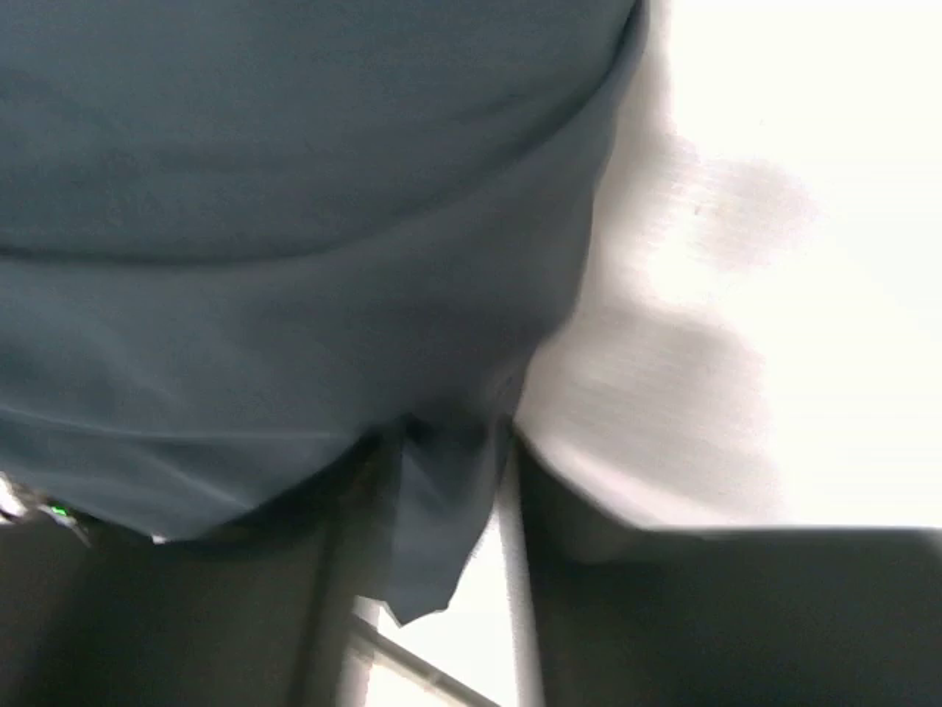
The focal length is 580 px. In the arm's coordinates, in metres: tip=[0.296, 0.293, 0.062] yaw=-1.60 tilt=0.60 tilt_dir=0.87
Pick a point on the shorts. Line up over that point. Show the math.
Shorts: at (295, 221)
Going straight down, the gripper lands at: (475, 397)
Gap right in the picture ≈ -0.048 m
Gap up in the picture ≈ 0.046 m
Picture right, in the arm's axes = (cos(yaw), sin(yaw)) = (cos(-1.60), sin(-1.60)) = (-0.029, -1.000)
Picture up, in the arm's axes = (-sin(yaw), cos(yaw)) = (1.000, -0.029)
Move = gap right · picture right + gap up · picture up = -0.048 · (-0.029, -1.000) + 0.046 · (1.000, -0.029) = (0.047, 0.047) m
Target = tip + move = (0.296, 0.293) + (0.047, 0.047) = (0.343, 0.340) m
Length of the move = √(0.047² + 0.047²) = 0.066 m
Lined up already (within 0.02 m)? 0.066 ≥ 0.02, so no
